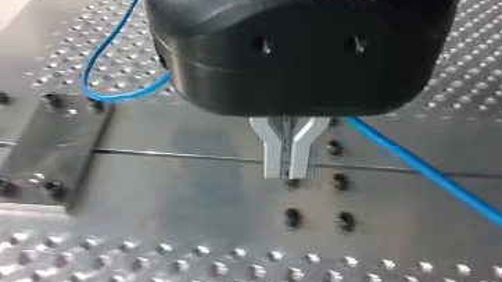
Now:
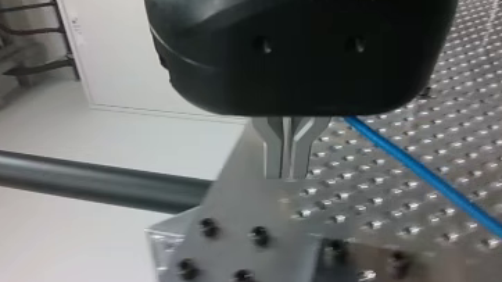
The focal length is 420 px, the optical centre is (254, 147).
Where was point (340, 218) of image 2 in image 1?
[69, 83]
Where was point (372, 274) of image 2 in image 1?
[73, 113]
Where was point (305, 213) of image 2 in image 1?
[43, 81]
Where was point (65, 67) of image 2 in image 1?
out of view
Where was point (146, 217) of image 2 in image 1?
hidden
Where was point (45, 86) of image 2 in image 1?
out of view
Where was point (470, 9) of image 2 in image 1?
out of view
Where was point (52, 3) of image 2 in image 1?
out of view
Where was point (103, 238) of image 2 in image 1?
out of view
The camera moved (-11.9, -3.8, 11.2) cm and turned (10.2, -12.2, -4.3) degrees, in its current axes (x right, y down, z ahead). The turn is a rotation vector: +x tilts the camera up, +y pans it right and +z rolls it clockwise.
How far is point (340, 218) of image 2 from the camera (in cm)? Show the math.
Match in image 1: (69, 83)
Lens distortion: small
Without the rotation = (69, 83) rotated by (-10.2, 12.2, 4.3) degrees = (172, 151)
Parallax in x = 172 - 340 = -168 px
Pixels from centre = 172 - 254 = -82 px
Depth = (focal length · move right - pixels from centre · move ahead) / parallax = (420 · (-11.9) - (-82) · 11.2) / (-168) = (-4998 - (-918.4)) / (-168) = -4079.6 / (-168) = 24.3 cm
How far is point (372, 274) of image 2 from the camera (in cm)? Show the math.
Match in image 1: (73, 113)
Lens distortion: small
Without the rotation = (73, 113) rotated by (-10.2, 12.2, 4.3) degrees = (172, 179)
Parallax in x = 172 - 372 = -200 px
Pixels from centre = 172 - 254 = -82 px
Depth = (focal length · move right - pixels from centre · move ahead) / parallax = (420 · (-11.9) - (-82) · 11.2) / (-200) = (-4998 - (-918.4)) / (-200) = -4079.6 / (-200) = 20.4 cm
